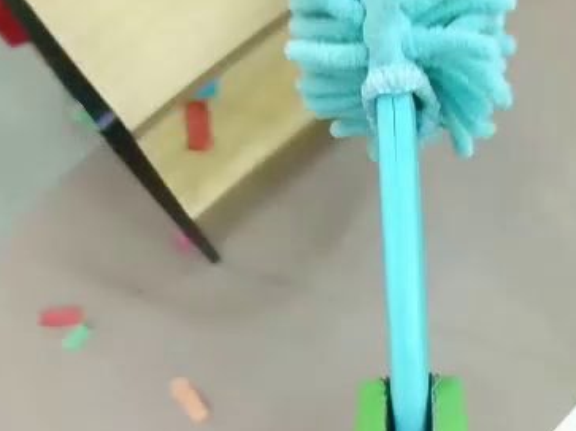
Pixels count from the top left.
The depth of the spot at pixel [18, 144] is 1.665m.
The straight-line distance between the spot at pixel [537, 203] and the spot at pixel [184, 197] is 0.400m.
The spot at pixel [441, 183] sits 0.631m from the camera.
The segment joining the spot at pixel [18, 144] and the spot at pixel [142, 70] has a length of 1.575m.
The spot at pixel [184, 197] appears at a camera distance of 0.468m.
Of the spot at pixel [142, 70] and the spot at pixel [408, 8], the more distant from the viewpoint is the spot at pixel [142, 70].
The Euclidean distance from the spot at pixel [408, 8] to the spot at pixel [142, 362] measures 0.538m.
